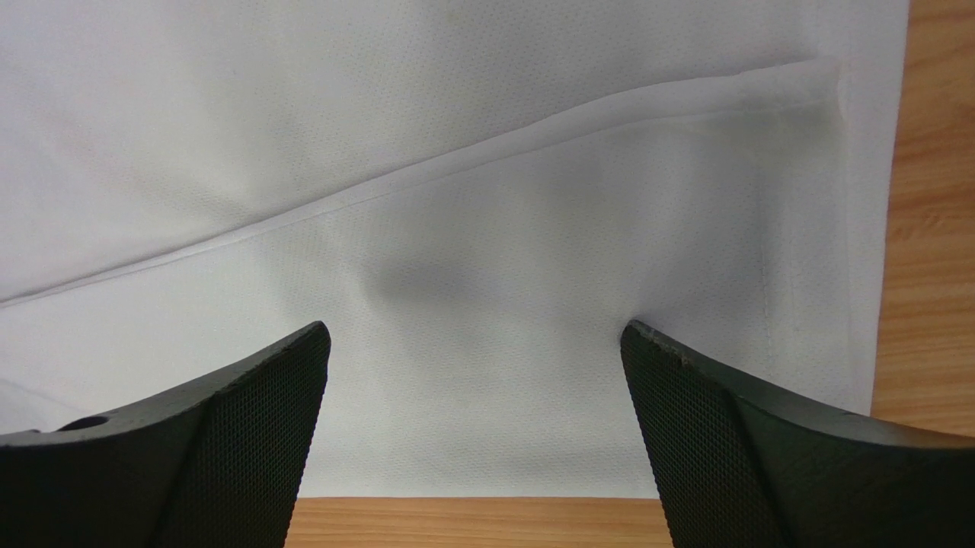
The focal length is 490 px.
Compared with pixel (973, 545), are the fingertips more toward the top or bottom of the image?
The fingertips are nearer the top of the image than pixel (973, 545).
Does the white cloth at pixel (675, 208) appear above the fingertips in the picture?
Yes.
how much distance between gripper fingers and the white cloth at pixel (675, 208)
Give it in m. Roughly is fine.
My estimate: 0.07 m.
